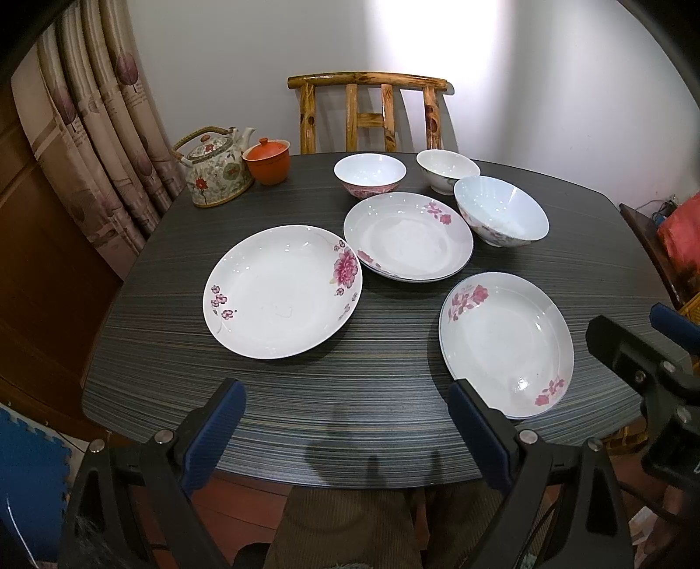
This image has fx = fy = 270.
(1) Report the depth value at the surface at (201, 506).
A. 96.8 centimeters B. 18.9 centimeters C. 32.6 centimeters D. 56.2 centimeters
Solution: D.
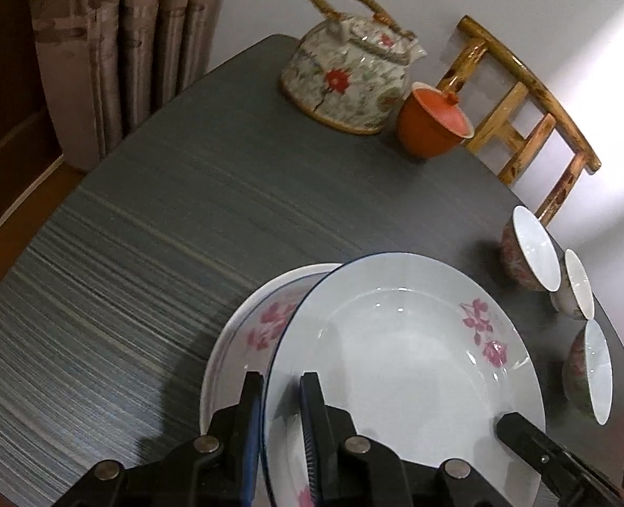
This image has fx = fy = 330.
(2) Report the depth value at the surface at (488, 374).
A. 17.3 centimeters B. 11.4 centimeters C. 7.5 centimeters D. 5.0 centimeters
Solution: A.
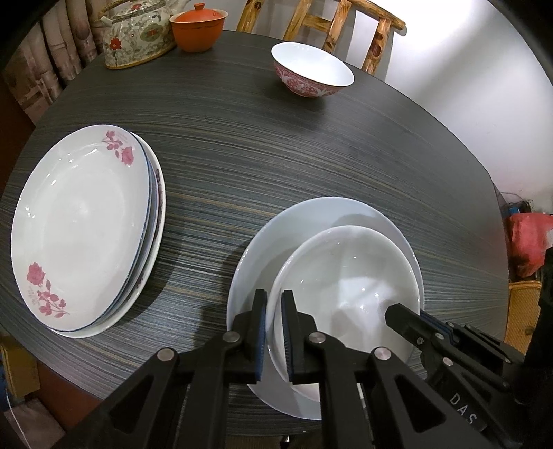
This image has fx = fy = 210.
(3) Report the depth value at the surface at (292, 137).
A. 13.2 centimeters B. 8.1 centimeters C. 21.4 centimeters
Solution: C.
